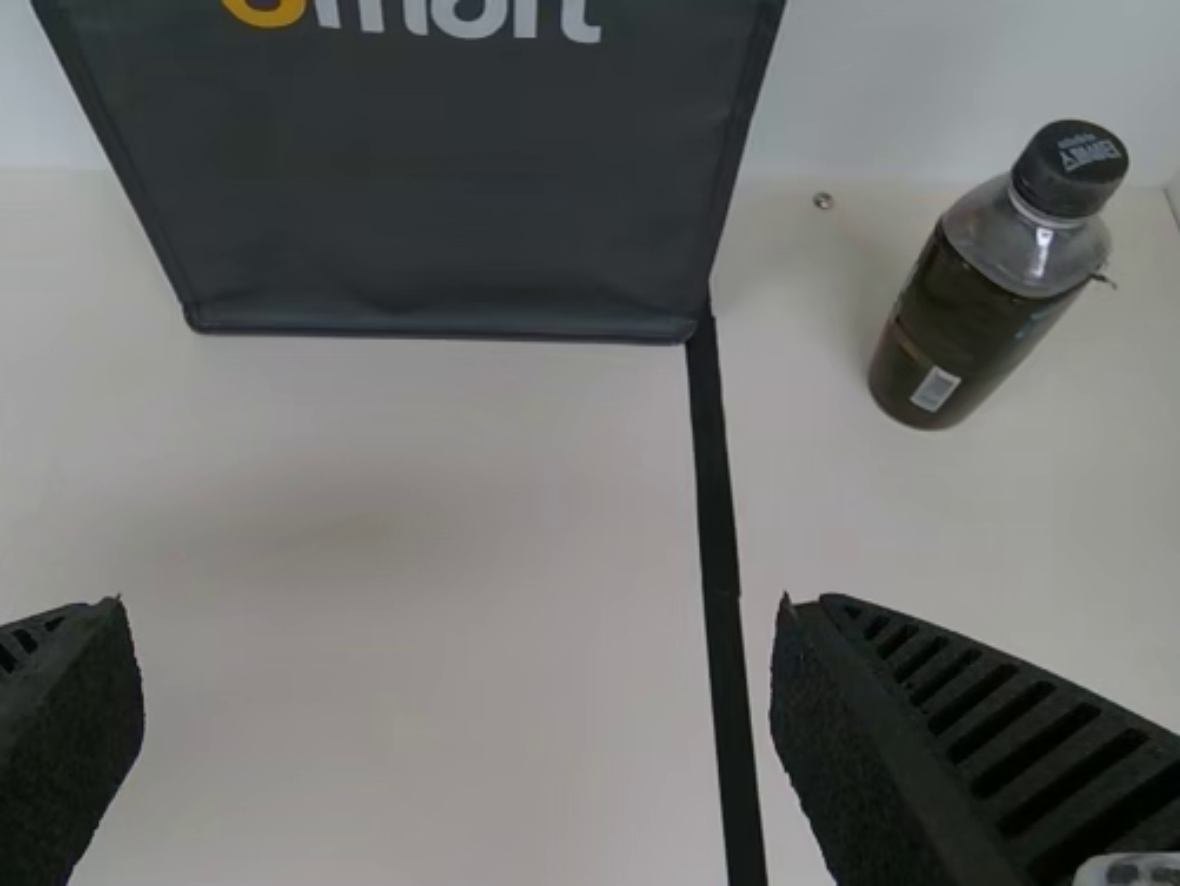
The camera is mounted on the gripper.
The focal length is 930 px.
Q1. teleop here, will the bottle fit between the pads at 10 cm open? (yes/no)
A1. yes

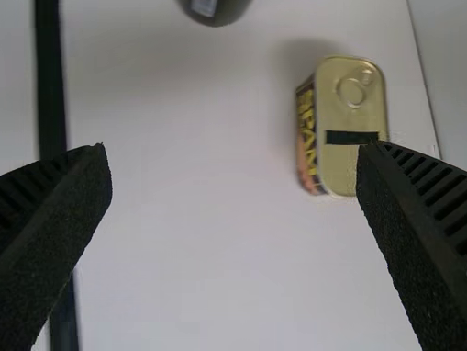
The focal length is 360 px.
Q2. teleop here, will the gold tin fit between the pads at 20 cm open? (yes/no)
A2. yes

